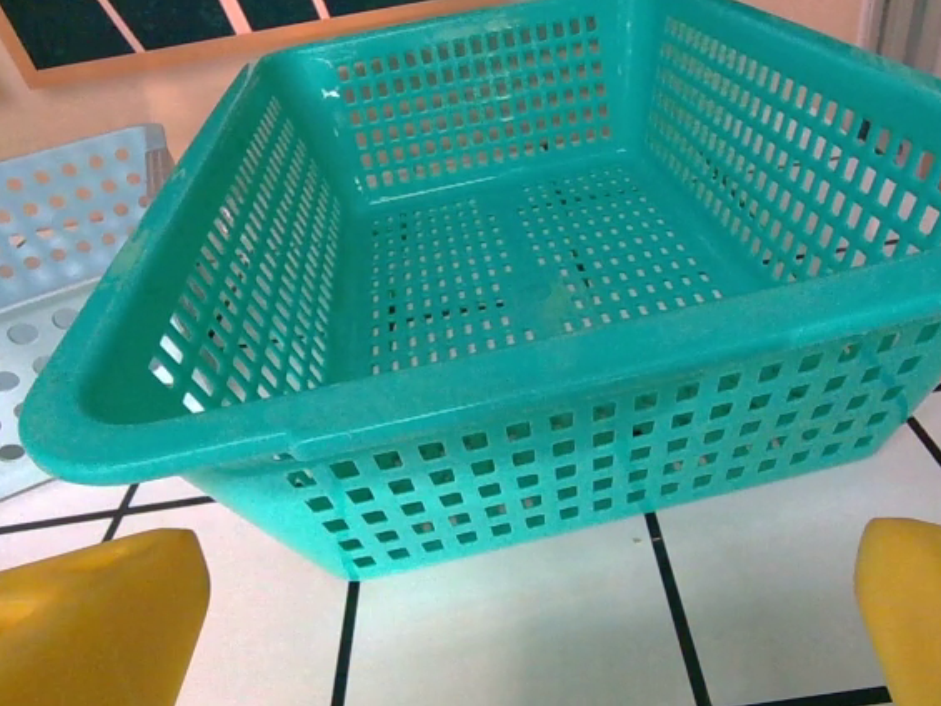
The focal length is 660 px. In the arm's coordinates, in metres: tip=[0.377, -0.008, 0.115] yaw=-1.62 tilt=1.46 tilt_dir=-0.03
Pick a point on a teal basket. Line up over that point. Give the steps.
Teal basket: at (530, 368)
Spot straight below the gripper: below the image
Gap right in the image ≈ 0.001 m
Gap up in the image ≈ 0.042 m
Image right, in the arm's axes = (cos(yaw), sin(yaw)) = (cos(-1.62), sin(-1.62)) = (-0.049, -0.999)
Image up, in the arm's axes = (-sin(yaw), cos(yaw)) = (0.999, -0.049)
Move = gap right · image right + gap up · image up = 0.001 · (-0.049, -0.999) + 0.042 · (0.999, -0.049) = (0.042, -0.003) m
New position = tip + move = (0.377, -0.008) + (0.042, -0.003) = (0.419, -0.011) m
Length of the move = √(0.042² + (-0.003)²) = 0.042 m
Already lined up (within 0.02 m)? 0.042 ≥ 0.02, so no
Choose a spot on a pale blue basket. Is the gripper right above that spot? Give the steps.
Pale blue basket: at (47, 243)
Spot straight below the gripper: below the image
Gap right in the image ≈ -0.298 m
Gap up in the image ≈ 0.295 m
Image right, in the arm's axes = (cos(yaw), sin(yaw)) = (cos(-1.62), sin(-1.62)) = (-0.049, -0.999)
Image up, in the arm's axes = (-sin(yaw), cos(yaw)) = (0.999, -0.049)
Move = gap right · image right + gap up · image up = -0.298 · (-0.049, -0.999) + 0.295 · (0.999, -0.049) = (0.309, 0.283) m
New position = tip + move = (0.377, -0.008) + (0.309, 0.283) = (0.686, 0.275) m
Length of the move = √(0.309² + 0.283²) = 0.419 m
Lined up (within 0.02 m)? 0.419 ≥ 0.02, so no
